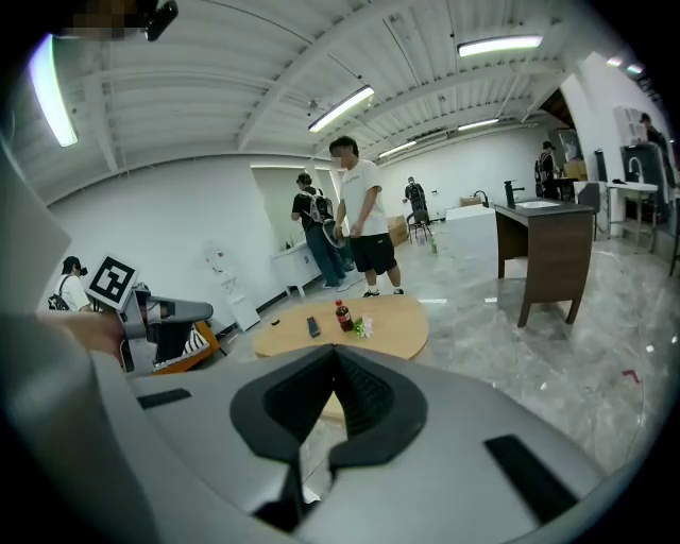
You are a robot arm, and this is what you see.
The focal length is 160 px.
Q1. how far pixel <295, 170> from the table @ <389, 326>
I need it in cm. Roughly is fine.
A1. approximately 391 centimeters

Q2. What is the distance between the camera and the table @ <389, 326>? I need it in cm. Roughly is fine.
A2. approximately 67 centimeters

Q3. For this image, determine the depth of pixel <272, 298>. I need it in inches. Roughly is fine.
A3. approximately 107 inches

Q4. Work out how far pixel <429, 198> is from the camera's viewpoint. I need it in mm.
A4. approximately 4440 millimeters

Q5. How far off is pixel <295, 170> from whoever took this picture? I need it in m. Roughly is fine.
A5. approximately 3.37 meters

